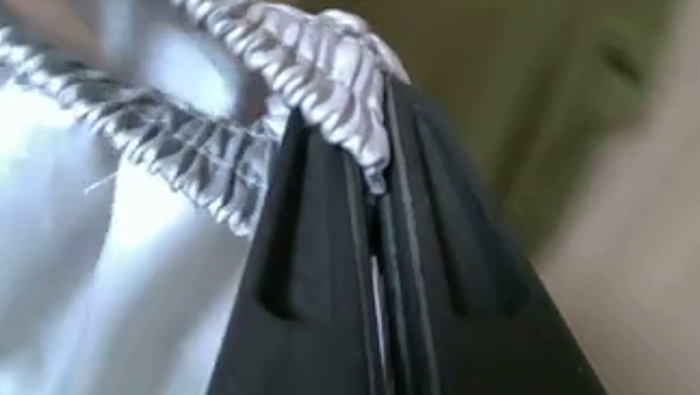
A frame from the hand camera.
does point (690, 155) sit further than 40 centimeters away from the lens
yes
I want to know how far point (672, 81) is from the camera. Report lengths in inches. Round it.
I'd estimate 30 inches.
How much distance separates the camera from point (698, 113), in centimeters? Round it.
About 76 centimeters.
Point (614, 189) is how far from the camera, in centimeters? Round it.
Approximately 88 centimeters.
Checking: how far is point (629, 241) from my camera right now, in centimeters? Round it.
Maybe 92 centimeters.
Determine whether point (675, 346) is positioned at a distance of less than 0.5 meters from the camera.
no
